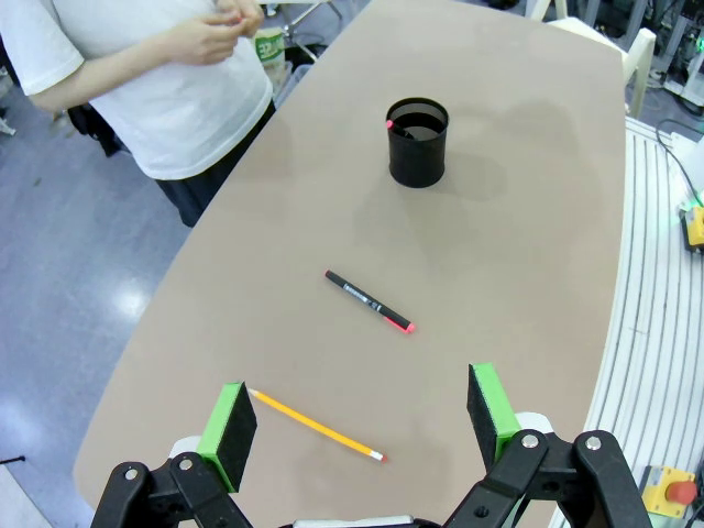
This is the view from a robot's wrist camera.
<question>How far into the scene is the black pen seen at 369,303, counting from the camera in mm? Digits only.</question>
<answer>490</answer>
<question>Depth estimate for the pencil seen at 316,425, please. [mm] Digits only.</question>
<answer>436</answer>
<question>Is the holder seen at 418,144's width under 100 millimetres?</question>
<answer>yes</answer>
